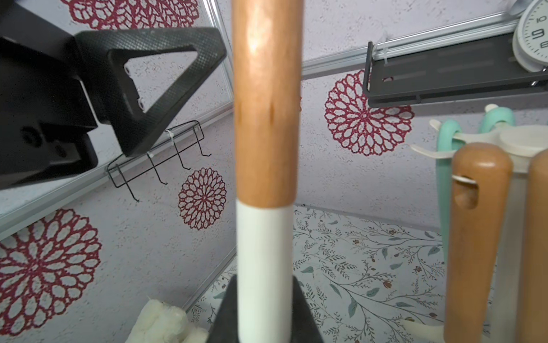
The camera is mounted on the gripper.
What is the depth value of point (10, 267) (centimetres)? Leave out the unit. 41.1
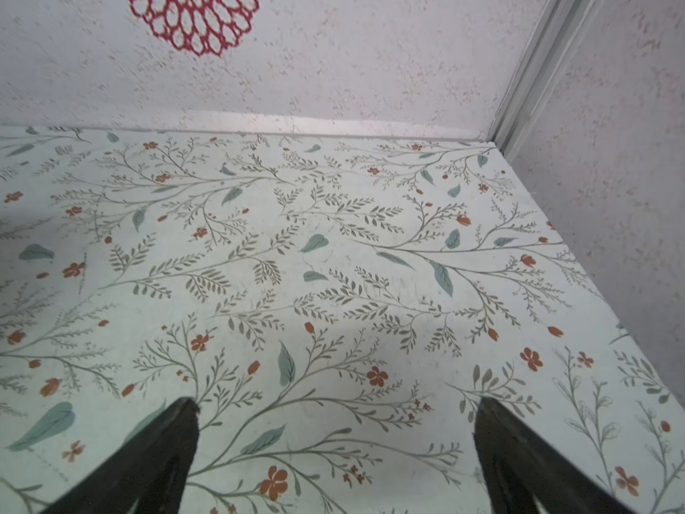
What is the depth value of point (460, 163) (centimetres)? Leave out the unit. 40.8
